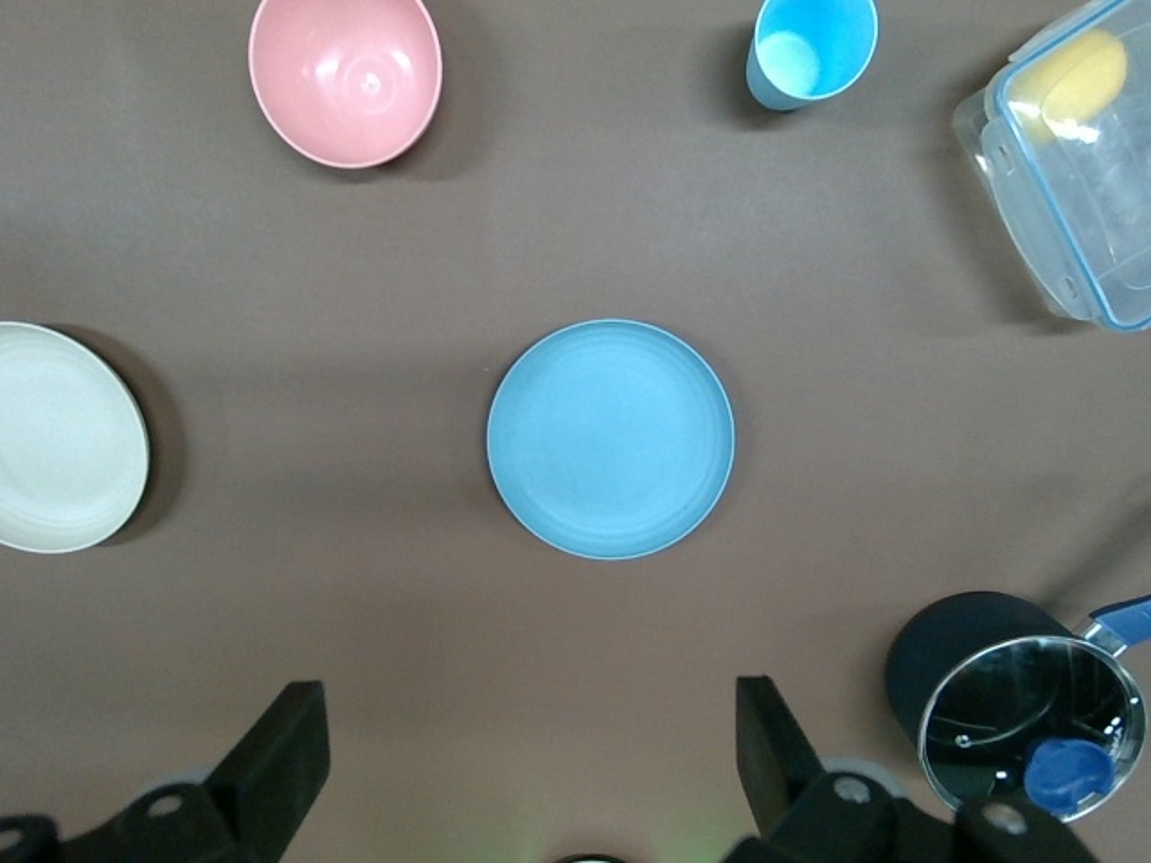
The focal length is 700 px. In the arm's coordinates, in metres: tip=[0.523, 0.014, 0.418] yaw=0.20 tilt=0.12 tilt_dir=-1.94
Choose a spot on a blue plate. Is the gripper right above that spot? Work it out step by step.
Blue plate: pixel (608, 423)
Going straight down, the gripper lands at: (593, 397)
Error right in the image ≈ 0.012 m
Error up in the image ≈ -0.022 m
Image right, in the arm's axes = (cos(yaw), sin(yaw)) = (cos(0.20), sin(0.20)) = (0.980, 0.199)
Image up, in the arm's axes = (-sin(yaw), cos(yaw)) = (-0.199, 0.980)
Move = error right × image right + error up × image up = 0.012 × (0.980, 0.199) + (-0.022) × (-0.199, 0.980) = (0.016, -0.019) m
Target = tip + move = (0.523, 0.014) + (0.016, -0.019) = (0.539, -0.005) m
Length of the move = √(0.016² + (-0.019)²) = 0.025 m
Lined up (within 0.02 m)? 0.025 ≥ 0.02, so no
